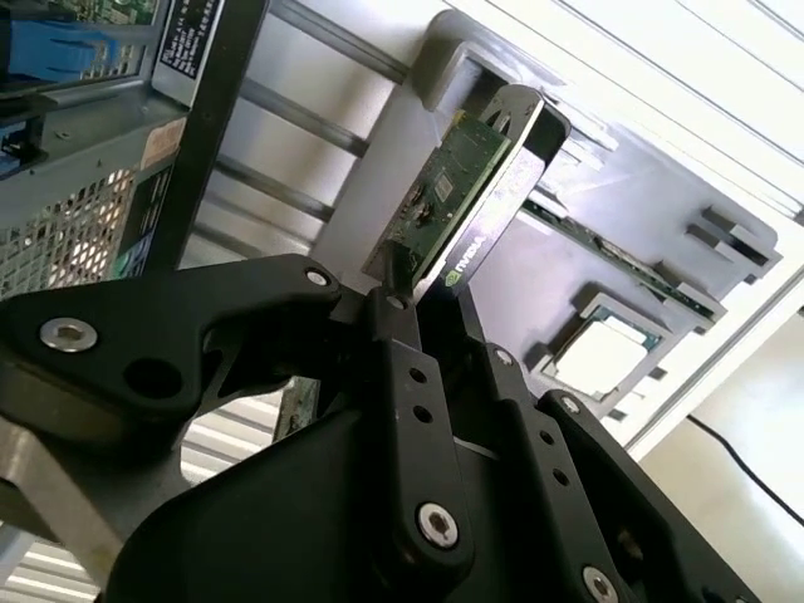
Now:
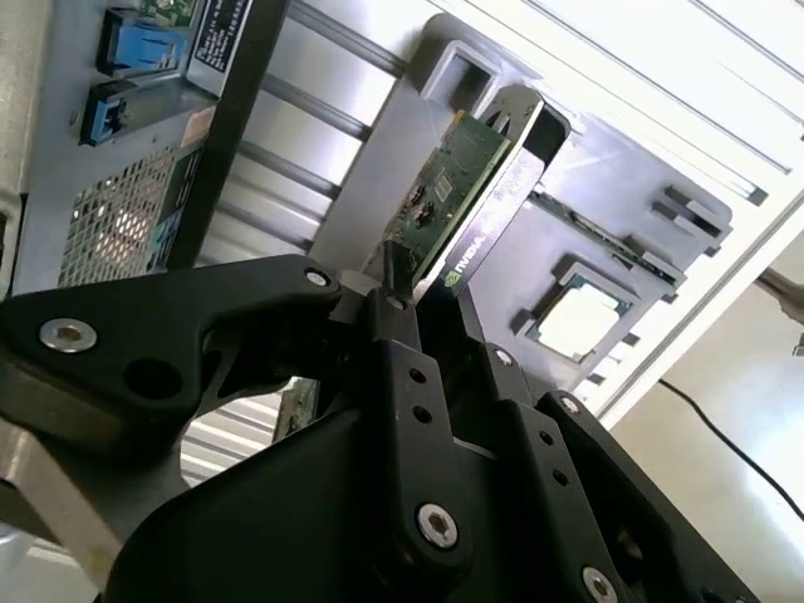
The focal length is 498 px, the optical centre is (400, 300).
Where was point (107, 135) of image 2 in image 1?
[14, 166]
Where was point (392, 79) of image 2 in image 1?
[391, 85]
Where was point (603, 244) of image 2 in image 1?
[632, 273]
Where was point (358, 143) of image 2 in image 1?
[353, 159]
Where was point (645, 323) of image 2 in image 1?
[673, 356]
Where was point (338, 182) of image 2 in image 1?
[330, 202]
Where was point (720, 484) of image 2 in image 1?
[728, 494]
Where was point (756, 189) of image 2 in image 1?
[802, 208]
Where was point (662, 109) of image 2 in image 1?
[701, 120]
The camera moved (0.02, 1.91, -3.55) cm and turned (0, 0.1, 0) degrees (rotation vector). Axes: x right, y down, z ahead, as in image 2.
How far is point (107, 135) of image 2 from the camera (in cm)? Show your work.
Same point in image 1: (14, 166)
Lens distortion: small
With the camera's turn undone = (14, 166) rotated by (0, -0.1, 0) degrees = (13, 166)
Parallax in x = 13 - 107 = -94 px
Pixels from centre = 13 - 400 = -387 px
Depth = (focal length * move right - pixels from centre * move ahead) / parallax = (498 * 0.02 - (-387) * (-3.55)) / (-94) = (9.96 - 1373.85) / (-94) = -1363.89 / (-94) = 14.5 cm
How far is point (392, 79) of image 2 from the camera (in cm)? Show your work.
Same point in image 1: (391, 85)
Lens distortion: small
With the camera's turn undone = (391, 85) rotated by (0, -0.1, 0) degrees = (390, 85)
Parallax in y = 85 - 79 = 6 px, too small to triangulate
Estimated depth: about 26.8 cm
